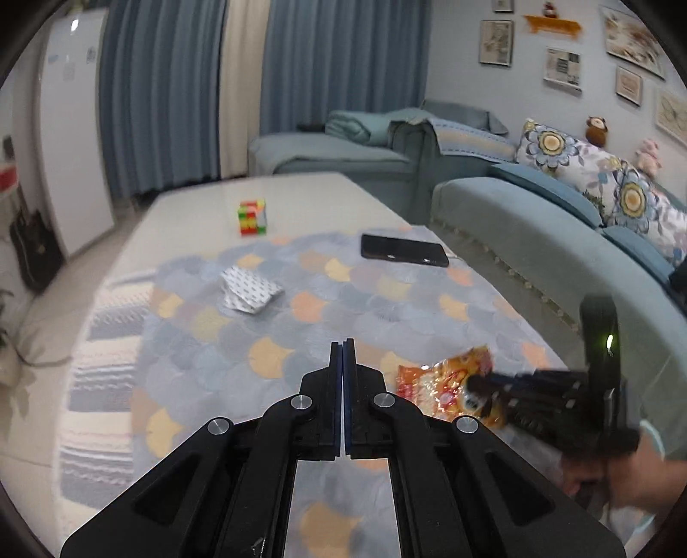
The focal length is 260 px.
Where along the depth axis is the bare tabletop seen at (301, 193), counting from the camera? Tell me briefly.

Looks like 727 millimetres.

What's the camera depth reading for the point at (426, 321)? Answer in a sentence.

The camera is 338 millimetres from the point at (426, 321).

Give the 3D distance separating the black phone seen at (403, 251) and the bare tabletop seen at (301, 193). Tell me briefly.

Just about 406 millimetres.

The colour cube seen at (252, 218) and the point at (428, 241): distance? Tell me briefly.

Roughly 360 millimetres in a straight line.

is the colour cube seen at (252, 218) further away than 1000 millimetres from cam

No.

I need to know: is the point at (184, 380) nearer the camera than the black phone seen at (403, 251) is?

Yes.

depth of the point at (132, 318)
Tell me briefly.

294 millimetres or so.

